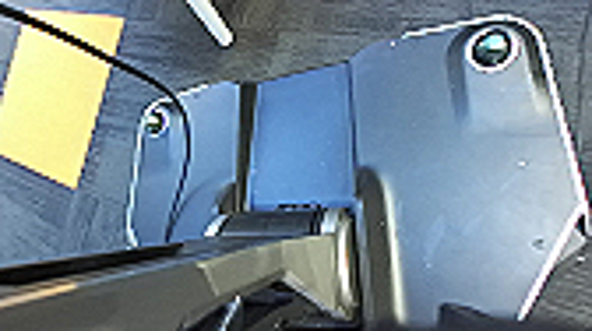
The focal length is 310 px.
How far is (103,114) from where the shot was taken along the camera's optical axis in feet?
3.42

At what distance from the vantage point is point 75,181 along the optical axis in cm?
107.4

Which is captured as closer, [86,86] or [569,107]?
[569,107]

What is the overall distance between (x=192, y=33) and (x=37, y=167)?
803mm

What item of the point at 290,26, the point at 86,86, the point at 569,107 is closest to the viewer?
the point at 569,107

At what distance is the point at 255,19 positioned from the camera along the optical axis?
0.91 metres

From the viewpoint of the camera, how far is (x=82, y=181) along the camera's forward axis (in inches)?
40.82

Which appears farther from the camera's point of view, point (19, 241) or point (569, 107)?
point (19, 241)

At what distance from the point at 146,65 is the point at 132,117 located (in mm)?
205

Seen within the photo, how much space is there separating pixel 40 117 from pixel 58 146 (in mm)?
174

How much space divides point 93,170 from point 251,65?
0.64 metres

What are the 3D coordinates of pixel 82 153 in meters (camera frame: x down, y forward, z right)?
(-0.053, 1.081, -0.723)

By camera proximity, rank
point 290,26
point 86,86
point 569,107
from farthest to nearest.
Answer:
point 86,86, point 290,26, point 569,107

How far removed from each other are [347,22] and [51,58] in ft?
3.85

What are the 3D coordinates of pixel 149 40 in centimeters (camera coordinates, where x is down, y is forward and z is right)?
(-44.3, 106.1, -47.7)

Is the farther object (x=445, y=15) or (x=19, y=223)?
(x=19, y=223)

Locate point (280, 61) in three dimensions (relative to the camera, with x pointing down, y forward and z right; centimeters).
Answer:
(-30.0, 86.3, -2.1)

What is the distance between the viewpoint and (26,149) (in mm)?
1209

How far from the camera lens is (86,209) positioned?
1013 mm

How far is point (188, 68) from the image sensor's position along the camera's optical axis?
98.6cm

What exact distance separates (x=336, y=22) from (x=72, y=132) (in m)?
1.00

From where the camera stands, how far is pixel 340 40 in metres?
0.80

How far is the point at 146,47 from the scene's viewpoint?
1066 millimetres
